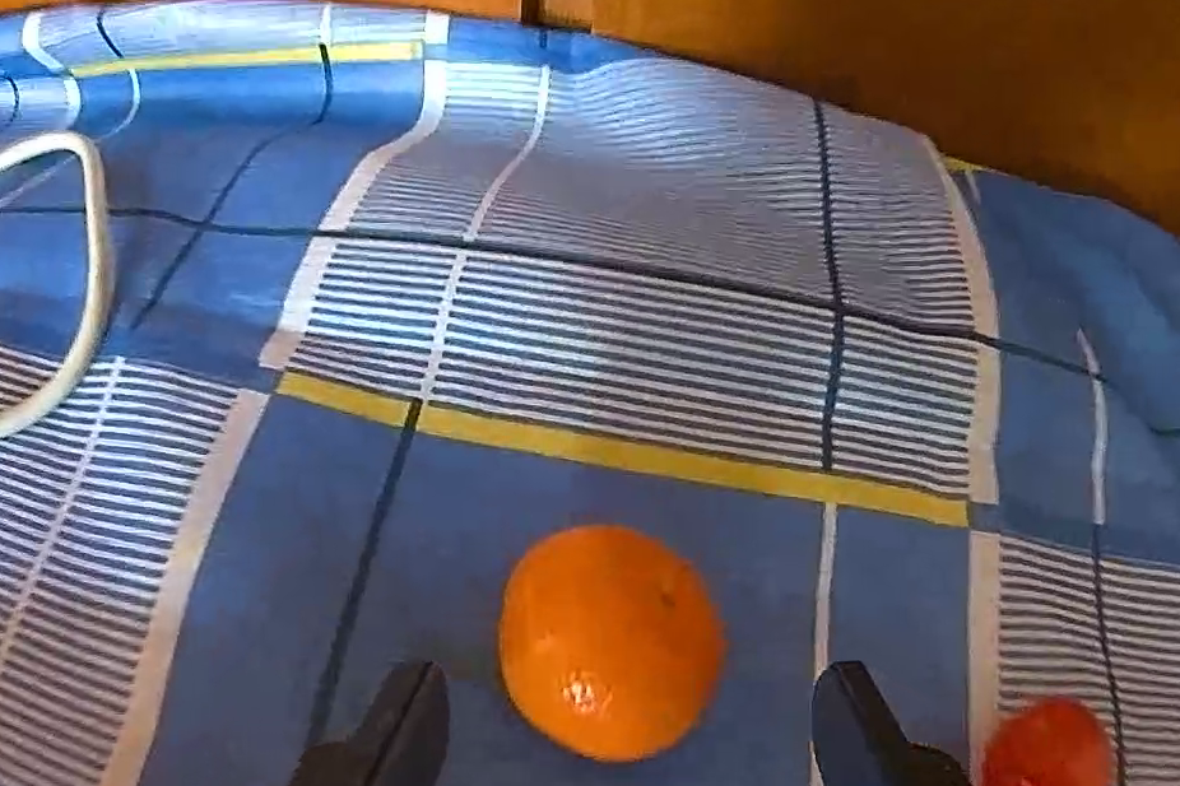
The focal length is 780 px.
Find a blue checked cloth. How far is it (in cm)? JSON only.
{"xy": [454, 289], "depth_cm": 18.4}
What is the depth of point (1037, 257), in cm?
21.9
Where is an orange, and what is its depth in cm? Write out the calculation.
Pixel: (609, 628)
Opposite edges: (582, 753), (637, 533)
Size in pixels = sqrt((637 - 582)^2 + (753 - 533)^2) = 227 px
True size: about 3.8 cm
Depth = focal length * true size / size in pixels = 780 * 3.8 / 227 = 13.1 cm
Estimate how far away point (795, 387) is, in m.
0.181
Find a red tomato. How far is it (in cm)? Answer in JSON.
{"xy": [1049, 761], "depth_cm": 12.9}
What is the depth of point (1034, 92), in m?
0.235
